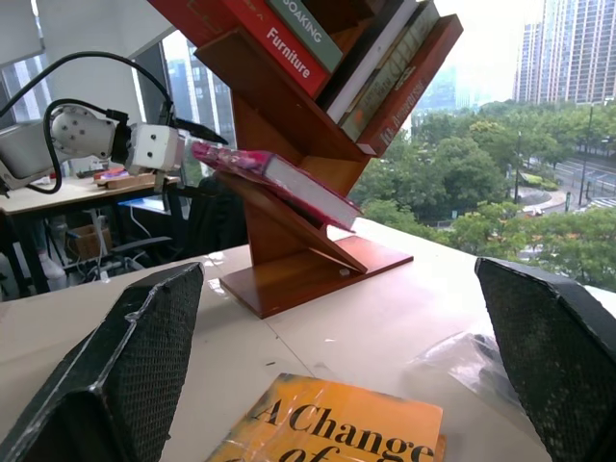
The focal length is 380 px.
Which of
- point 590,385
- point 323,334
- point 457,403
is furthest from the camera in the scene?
point 323,334

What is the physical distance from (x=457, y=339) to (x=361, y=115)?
12.01 inches

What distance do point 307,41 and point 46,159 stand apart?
1.069ft

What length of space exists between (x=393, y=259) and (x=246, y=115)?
1.070 ft

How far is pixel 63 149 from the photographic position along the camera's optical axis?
0.430 metres

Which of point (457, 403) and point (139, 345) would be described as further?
point (457, 403)

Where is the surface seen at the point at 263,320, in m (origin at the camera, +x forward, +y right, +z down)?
(0.493, -0.052, 0.114)

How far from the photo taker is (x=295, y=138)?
599mm

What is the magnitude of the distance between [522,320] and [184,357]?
0.245ft

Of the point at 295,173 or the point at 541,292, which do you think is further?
the point at 295,173

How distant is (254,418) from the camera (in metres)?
0.299

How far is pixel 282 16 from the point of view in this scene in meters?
0.412

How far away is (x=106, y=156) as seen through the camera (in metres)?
0.457

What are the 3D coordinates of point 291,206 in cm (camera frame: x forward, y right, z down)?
(50.4, -1.6, -3.4)

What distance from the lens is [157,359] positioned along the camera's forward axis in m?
0.073

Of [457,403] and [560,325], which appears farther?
[457,403]

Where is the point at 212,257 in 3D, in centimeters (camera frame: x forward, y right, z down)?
(73.9, -17.6, 4.9)

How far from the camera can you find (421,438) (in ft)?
0.829

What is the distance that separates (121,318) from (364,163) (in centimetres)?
51.1

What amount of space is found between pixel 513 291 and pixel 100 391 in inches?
3.26

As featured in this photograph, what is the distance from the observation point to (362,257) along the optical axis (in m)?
0.645

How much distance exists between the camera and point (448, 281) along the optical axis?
53.4 cm

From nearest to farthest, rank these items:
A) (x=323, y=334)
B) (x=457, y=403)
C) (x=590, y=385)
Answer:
(x=590, y=385) < (x=457, y=403) < (x=323, y=334)
